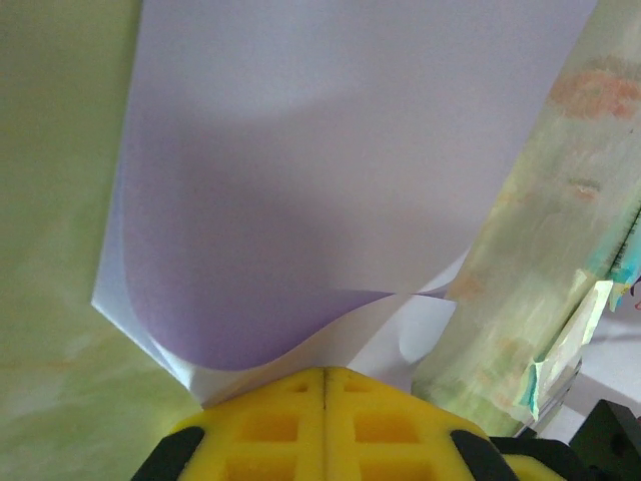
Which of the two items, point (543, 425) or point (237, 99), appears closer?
point (237, 99)

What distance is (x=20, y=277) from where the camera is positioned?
44 mm

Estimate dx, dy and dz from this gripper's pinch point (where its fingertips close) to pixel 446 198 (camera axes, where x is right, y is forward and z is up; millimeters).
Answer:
(31, 6, 40)

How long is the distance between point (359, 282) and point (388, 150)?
3.0 cm

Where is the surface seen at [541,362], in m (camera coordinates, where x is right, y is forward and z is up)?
(0.165, 0.292, -0.091)

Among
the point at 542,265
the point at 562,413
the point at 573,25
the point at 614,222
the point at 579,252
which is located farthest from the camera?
the point at 562,413

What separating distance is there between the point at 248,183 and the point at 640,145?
0.983ft

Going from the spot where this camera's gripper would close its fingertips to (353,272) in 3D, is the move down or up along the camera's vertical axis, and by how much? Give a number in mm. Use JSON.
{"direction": "up", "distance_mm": 23}

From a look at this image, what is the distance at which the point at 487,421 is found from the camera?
10.07 inches

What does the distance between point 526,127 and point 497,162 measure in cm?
1.7

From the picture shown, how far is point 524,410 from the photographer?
35.3cm

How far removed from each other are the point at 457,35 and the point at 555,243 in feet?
0.517

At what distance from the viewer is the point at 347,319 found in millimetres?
91

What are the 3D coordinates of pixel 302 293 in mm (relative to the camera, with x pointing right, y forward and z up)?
(-3, 77, -10)

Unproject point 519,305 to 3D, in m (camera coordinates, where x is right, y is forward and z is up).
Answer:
(0.100, 0.198, -0.033)

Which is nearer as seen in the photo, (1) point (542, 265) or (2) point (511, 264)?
(2) point (511, 264)

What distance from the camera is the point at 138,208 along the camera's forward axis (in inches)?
1.94

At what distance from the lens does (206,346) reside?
6.5cm

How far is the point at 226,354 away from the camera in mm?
69

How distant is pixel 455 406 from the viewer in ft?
0.615

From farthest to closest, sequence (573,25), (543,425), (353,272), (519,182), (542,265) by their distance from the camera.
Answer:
(543,425) → (542,265) → (519,182) → (573,25) → (353,272)

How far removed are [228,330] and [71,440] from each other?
2.7cm

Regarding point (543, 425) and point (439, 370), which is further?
point (543, 425)

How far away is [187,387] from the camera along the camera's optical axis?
0.067m

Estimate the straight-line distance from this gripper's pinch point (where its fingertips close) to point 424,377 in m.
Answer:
0.064

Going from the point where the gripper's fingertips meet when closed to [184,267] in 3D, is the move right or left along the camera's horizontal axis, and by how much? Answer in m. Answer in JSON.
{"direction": "left", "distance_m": 0.021}
